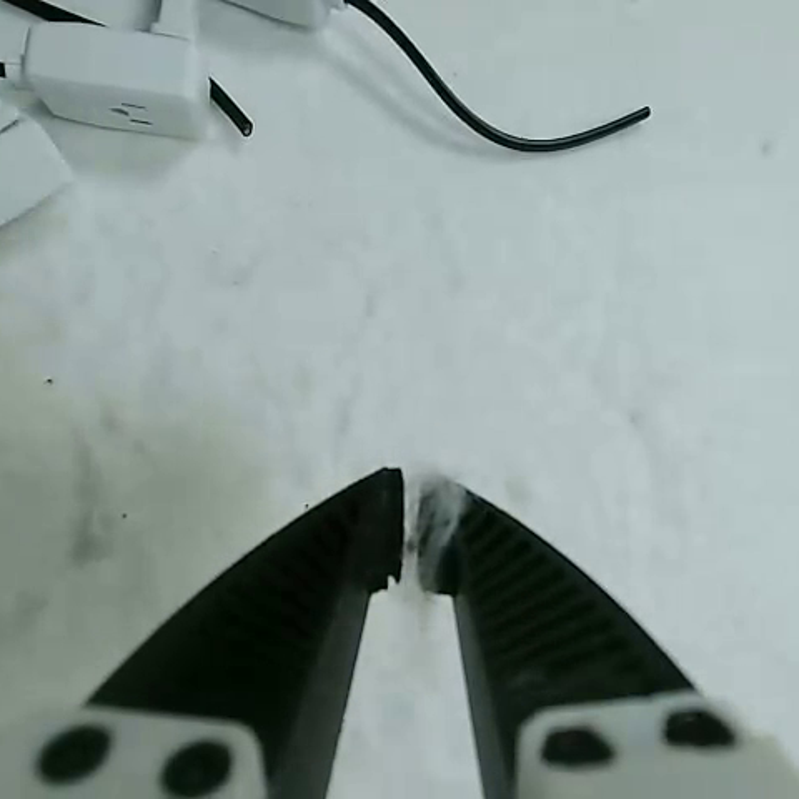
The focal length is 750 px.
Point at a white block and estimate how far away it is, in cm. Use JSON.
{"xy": [115, 75], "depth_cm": 22.0}
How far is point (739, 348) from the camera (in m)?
0.251
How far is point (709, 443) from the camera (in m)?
0.238
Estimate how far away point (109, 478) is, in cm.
21.3
